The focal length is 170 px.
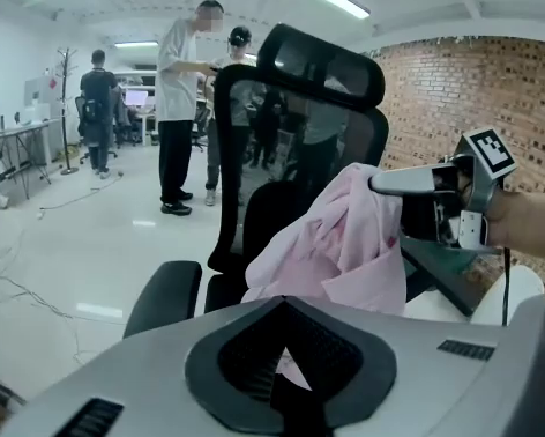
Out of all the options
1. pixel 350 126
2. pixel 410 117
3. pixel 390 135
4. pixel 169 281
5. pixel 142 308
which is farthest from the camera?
pixel 390 135

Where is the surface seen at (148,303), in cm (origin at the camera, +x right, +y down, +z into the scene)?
(-17.8, 12.3, 21.1)

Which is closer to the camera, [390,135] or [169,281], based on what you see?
[169,281]

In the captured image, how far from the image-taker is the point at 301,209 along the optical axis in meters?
0.477

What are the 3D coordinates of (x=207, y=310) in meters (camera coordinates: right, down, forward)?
(-0.163, 0.229, 0.399)

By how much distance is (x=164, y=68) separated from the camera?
81.7 cm

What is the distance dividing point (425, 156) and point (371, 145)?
68.69 inches

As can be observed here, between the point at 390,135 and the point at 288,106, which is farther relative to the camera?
the point at 390,135

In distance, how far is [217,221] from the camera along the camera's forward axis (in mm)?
1522

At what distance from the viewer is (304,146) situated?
0.424 meters

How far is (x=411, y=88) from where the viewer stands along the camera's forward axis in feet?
4.701

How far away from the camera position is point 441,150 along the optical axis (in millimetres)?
1252

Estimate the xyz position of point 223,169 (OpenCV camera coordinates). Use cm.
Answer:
(-11.6, -11.4, 39.2)

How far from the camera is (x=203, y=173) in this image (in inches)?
96.18

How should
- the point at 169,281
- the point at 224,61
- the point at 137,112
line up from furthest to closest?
the point at 137,112 → the point at 224,61 → the point at 169,281

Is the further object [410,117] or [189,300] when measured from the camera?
[410,117]

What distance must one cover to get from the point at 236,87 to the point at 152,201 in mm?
1661

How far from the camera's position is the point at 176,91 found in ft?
3.145

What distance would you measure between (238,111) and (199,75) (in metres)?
1.187

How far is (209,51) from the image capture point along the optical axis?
10.861 feet

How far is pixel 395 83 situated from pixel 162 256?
126.60 inches

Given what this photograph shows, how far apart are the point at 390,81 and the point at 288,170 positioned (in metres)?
2.706

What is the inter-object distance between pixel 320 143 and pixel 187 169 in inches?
55.86
